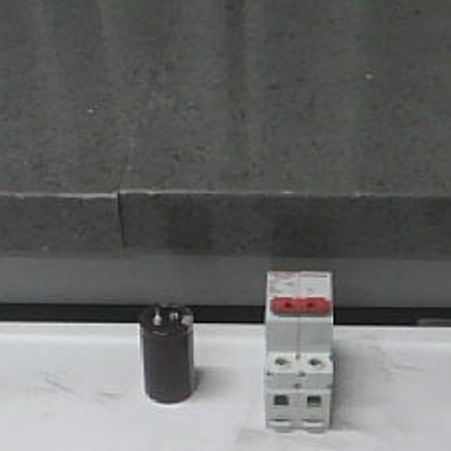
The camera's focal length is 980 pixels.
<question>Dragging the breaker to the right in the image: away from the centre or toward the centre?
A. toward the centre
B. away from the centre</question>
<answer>B. away from the centre</answer>
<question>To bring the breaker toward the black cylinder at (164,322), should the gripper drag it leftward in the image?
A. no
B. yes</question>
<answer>B. yes</answer>
